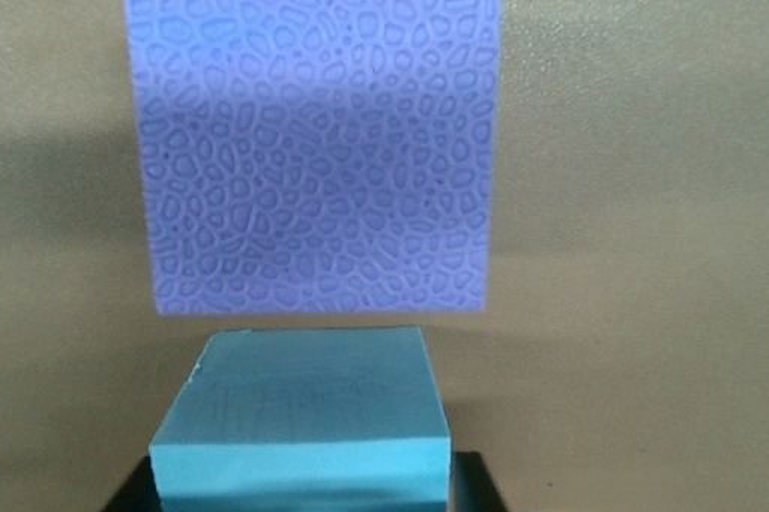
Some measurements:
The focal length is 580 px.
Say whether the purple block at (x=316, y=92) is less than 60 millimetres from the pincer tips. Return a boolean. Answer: false
